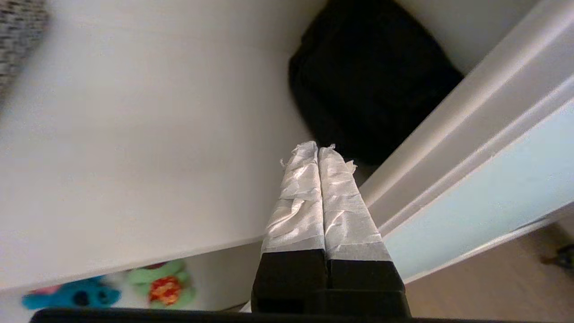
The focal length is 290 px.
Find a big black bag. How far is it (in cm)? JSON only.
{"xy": [372, 76], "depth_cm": 55.8}
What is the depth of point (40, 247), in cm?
31.3
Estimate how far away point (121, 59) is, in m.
0.571
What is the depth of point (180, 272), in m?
0.726
